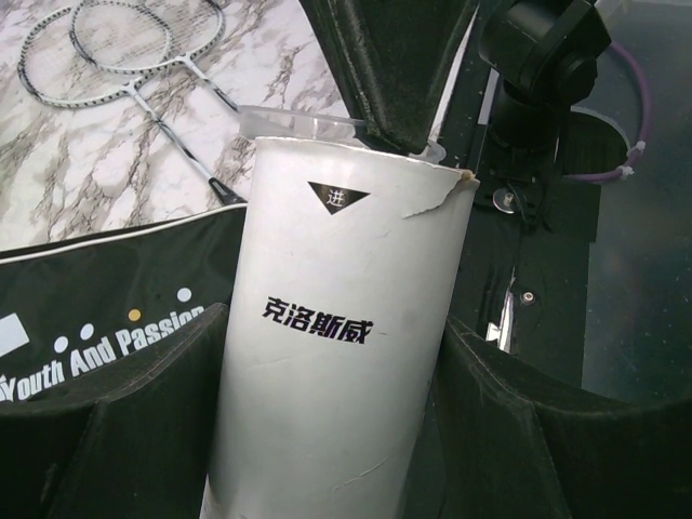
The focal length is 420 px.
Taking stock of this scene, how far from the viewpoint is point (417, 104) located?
4.04 inches

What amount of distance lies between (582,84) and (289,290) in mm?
328

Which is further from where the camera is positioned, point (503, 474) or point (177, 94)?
point (177, 94)

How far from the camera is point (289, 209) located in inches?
3.78

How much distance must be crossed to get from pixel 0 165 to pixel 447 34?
567 mm

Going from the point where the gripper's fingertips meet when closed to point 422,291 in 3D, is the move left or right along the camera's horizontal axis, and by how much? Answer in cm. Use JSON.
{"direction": "right", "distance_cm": 2.3}

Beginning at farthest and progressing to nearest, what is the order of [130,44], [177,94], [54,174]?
[130,44] → [177,94] → [54,174]

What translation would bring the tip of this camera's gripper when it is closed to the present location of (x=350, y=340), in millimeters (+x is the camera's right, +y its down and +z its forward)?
(7, -2, -54)

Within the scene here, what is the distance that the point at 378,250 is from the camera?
0.09 meters

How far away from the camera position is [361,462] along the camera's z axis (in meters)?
0.10

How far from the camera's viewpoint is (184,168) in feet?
1.49

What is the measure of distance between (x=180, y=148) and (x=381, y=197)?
43.3 centimetres

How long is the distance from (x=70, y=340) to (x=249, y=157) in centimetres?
24.3

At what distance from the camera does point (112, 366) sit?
93 mm

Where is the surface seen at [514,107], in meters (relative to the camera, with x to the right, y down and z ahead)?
(0.149, -0.142, 0.380)

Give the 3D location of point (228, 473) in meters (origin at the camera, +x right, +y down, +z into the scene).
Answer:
(-0.030, 0.053, 0.106)

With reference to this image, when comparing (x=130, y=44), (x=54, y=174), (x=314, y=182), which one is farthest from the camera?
(x=130, y=44)

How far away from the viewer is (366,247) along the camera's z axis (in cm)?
9.2

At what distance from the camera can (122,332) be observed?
1.037ft

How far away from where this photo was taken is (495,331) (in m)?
0.34

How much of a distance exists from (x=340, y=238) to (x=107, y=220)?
0.42 meters

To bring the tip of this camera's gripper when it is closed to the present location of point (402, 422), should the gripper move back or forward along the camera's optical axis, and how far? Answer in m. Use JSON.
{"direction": "back", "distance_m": 0.044}

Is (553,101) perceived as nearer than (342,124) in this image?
No

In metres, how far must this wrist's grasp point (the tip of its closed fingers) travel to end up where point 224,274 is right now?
0.20

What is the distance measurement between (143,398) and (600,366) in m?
0.34

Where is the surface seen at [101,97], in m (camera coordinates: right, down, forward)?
(-0.304, -0.204, 0.513)
